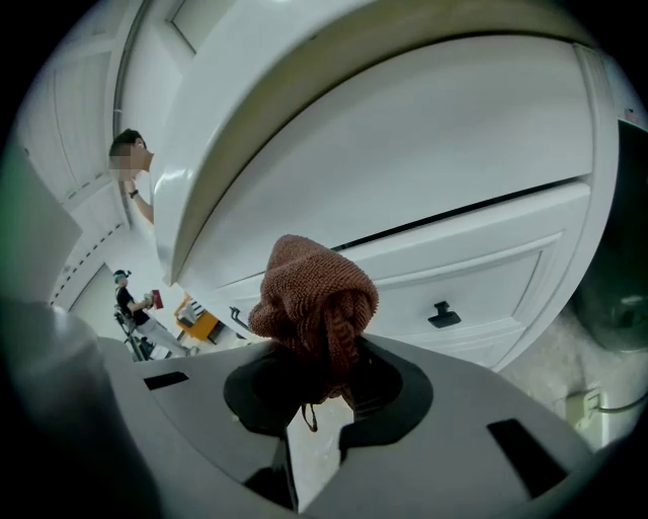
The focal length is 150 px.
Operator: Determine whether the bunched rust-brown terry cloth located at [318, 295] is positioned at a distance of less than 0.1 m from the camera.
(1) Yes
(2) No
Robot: 1
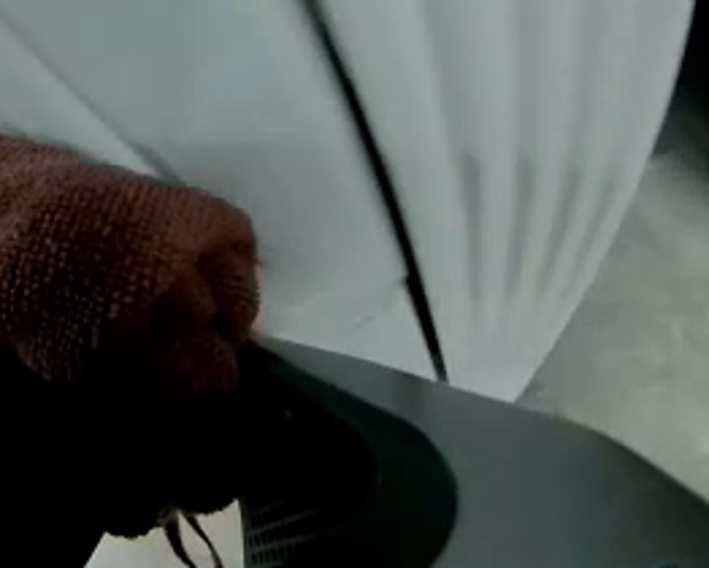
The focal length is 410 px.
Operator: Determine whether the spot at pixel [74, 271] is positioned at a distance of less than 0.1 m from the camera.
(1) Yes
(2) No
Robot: 1
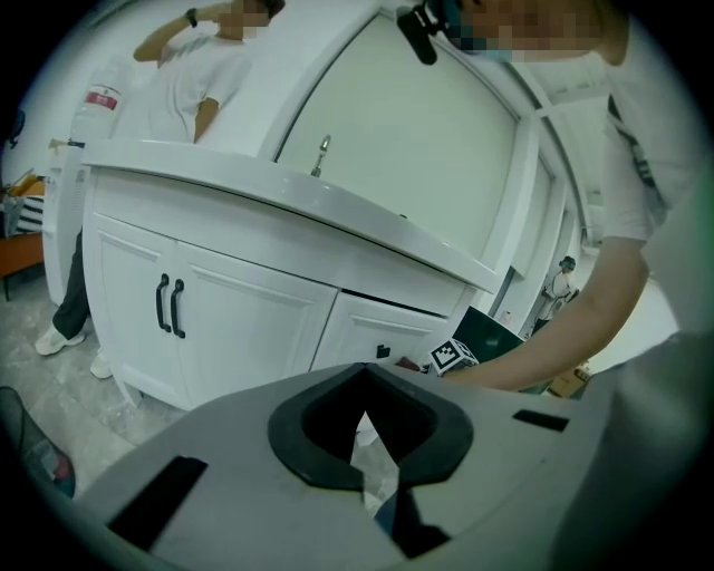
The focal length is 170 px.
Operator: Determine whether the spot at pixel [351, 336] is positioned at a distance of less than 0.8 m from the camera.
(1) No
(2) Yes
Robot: 2
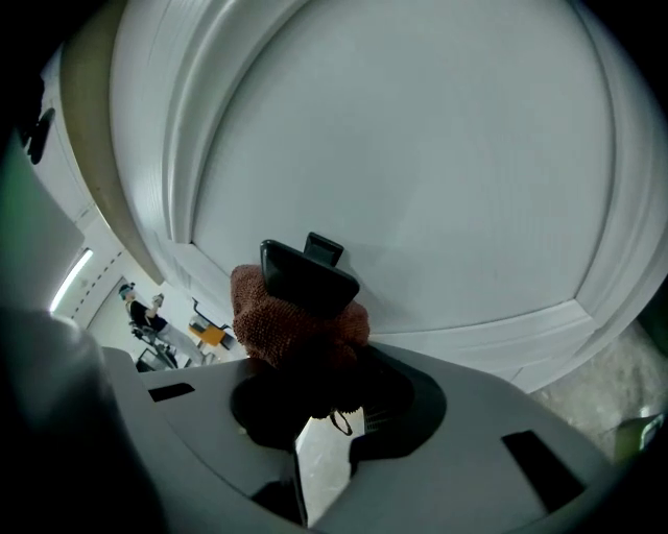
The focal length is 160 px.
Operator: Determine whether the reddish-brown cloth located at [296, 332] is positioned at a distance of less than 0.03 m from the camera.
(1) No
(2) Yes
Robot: 1
